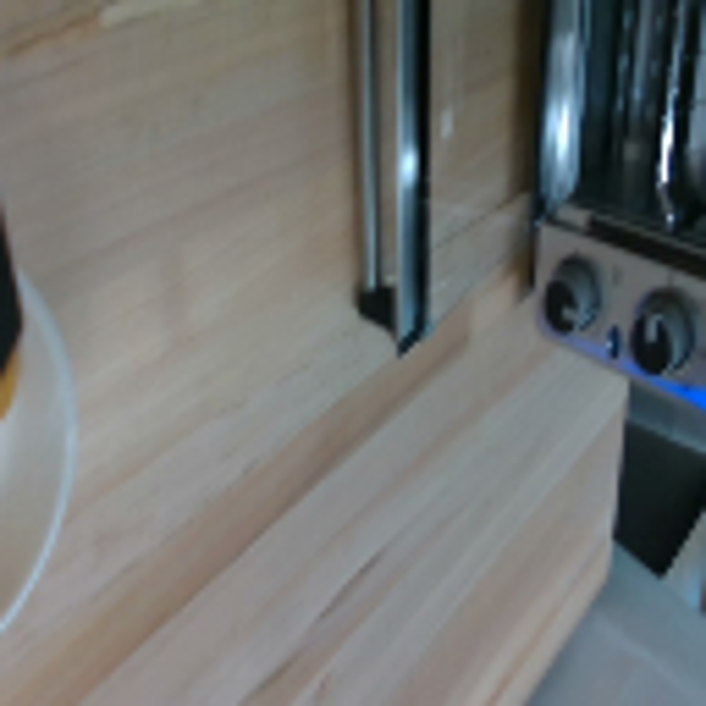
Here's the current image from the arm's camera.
Query: Does the handle at [410, 201] lie farther from the camera than the oven knobs at [659, 333]? Answer in JSON.
Result: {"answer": false}
Query: Does the spot at pixel [488, 206] lie farther from the camera than the spot at pixel [339, 333]? Answer in JSON.
Result: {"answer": true}
Query: Does the spot at pixel [598, 626] lie farther from the camera than the spot at pixel [157, 57]? Answer in JSON.
Result: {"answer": true}
Query: Does the spot at pixel [383, 102] lie farther from the camera than the spot at pixel [79, 603]? Answer in JSON.
Result: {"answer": true}
